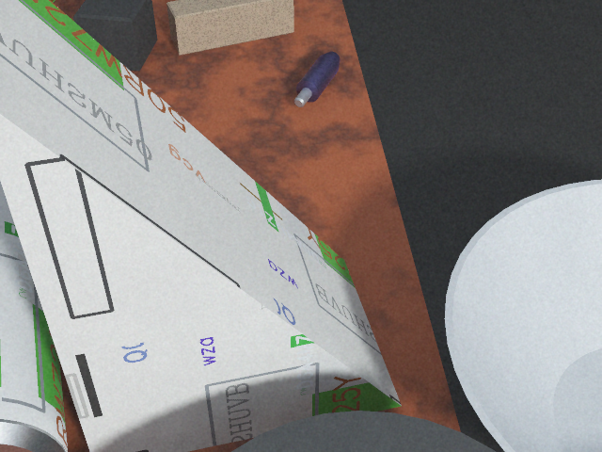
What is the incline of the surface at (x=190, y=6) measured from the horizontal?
0 degrees
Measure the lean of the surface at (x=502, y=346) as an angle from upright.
42 degrees
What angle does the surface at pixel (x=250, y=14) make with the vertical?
0 degrees
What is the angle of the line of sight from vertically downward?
47 degrees
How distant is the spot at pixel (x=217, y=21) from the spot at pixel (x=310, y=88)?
7 centimeters
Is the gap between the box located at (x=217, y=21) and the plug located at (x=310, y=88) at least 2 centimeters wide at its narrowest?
yes
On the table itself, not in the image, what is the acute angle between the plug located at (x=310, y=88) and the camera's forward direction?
24 degrees
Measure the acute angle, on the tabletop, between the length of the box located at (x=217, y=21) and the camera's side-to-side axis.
21 degrees
